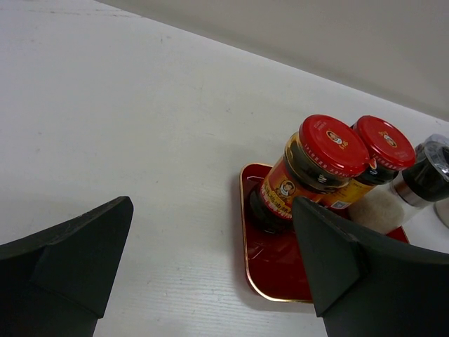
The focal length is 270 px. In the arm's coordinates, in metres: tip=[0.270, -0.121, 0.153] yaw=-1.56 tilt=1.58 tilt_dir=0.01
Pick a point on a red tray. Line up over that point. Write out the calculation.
Red tray: at (273, 261)
Where the gripper would land: (161, 283)
Gap right in the image ≈ 0.115 m
Gap up in the image ≈ 0.033 m
Image right, in the arm's axes = (cos(yaw), sin(yaw)) = (cos(-1.56), sin(-1.56)) = (0.011, -1.000)
Image up, in the arm's axes = (-sin(yaw), cos(yaw)) = (1.000, 0.011)
Move = gap right * image right + gap up * image up = 0.115 * (0.011, -1.000) + 0.033 * (1.000, 0.011) = (0.034, -0.115) m
Target = tip + move = (0.270, -0.121) + (0.034, -0.115) = (0.304, -0.236) m
Distance to move = sqrt(0.034^2 + (-0.115)^2) = 0.120 m
Lined up before moving (within 0.02 m)? 0.120 >= 0.02, so no
